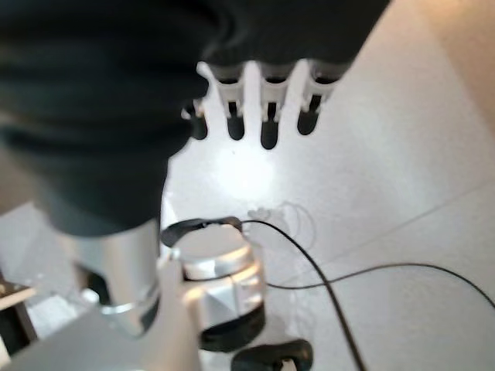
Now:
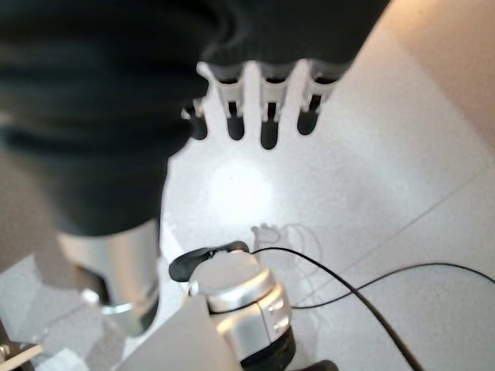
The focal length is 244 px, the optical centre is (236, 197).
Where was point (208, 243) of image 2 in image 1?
[203, 215]
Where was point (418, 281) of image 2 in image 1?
[403, 279]
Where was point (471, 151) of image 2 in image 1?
[484, 157]
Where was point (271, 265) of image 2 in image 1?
[263, 244]
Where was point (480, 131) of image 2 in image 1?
out of view
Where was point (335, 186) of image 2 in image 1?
[338, 175]
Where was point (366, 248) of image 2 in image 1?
[359, 240]
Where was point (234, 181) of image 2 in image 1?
[237, 156]
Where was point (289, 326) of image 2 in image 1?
[262, 303]
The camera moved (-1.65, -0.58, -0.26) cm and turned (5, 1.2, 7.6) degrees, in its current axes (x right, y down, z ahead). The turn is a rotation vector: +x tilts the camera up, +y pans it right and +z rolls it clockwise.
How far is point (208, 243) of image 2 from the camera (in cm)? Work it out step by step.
Same point in image 1: (203, 215)
Lens distortion: small
Without the rotation = (203, 215) rotated by (-5, -1.2, -7.6) degrees = (202, 241)
Shift in x = 202 - 208 = -6 px, too small to triangulate
Depth by eye ≈ 60.6 cm
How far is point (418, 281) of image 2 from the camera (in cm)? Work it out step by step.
Same point in image 1: (403, 279)
Lens distortion: small
Without the rotation = (403, 279) rotated by (-5, -1.2, -7.6) degrees = (411, 279)
Shift in x = 411 - 418 = -7 px, too small to triangulate
Depth by eye ≈ 57.4 cm
